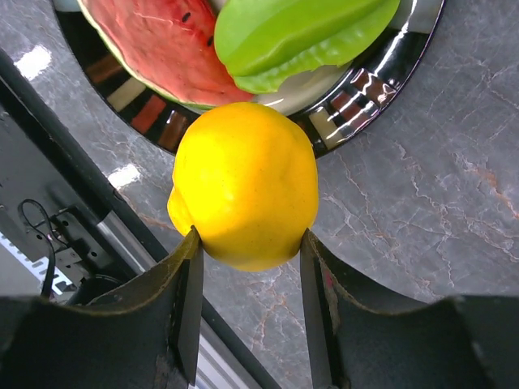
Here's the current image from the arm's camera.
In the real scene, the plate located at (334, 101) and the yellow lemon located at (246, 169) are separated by 11 cm, point to point.
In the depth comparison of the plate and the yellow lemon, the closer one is the yellow lemon.
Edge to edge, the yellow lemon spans 7 cm.
